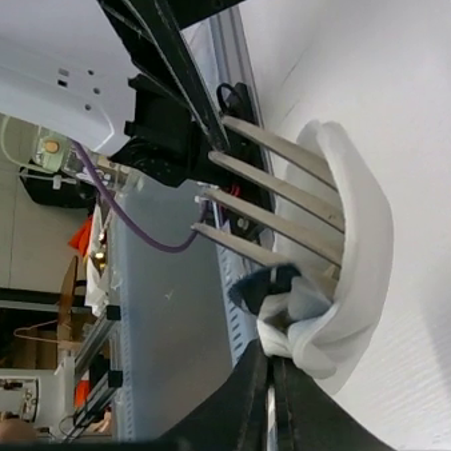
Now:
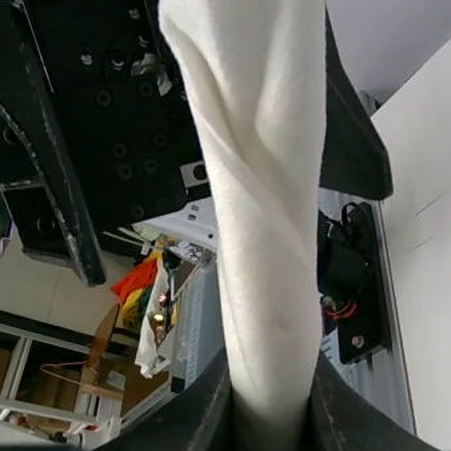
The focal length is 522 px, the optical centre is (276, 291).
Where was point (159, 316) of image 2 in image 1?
[100, 254]
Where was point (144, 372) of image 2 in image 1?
[95, 312]
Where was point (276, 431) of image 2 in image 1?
moved
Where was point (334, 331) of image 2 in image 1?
[226, 220]
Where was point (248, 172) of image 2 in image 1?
moved
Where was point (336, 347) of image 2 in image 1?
[230, 235]
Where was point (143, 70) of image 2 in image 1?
out of view
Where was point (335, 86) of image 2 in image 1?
moved
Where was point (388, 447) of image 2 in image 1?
on the gripper
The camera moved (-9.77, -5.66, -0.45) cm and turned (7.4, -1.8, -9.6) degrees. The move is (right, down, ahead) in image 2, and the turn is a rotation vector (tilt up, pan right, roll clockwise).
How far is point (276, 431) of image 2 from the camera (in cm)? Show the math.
Same point in image 1: it moved, so can't triangulate
Depth ≈ 9.8 cm
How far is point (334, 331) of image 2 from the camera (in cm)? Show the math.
Same point in image 1: (226, 220)
Lens distortion: small
Corrected for the turn = (226, 220) rotated by (-7.4, 1.8, 9.6) degrees = (250, 282)
Shift in x = 250 - 334 = -84 px
Pixels from centre = 250 - 276 = -26 px
Depth = (focal length * move right - pixels from centre * move ahead) / shift = (522 * (-9.77) - (-26) * (-0.45)) / (-84) = (-5099.94 - 11.7) / (-84) = -5111.64 / (-84) = 60.9 cm
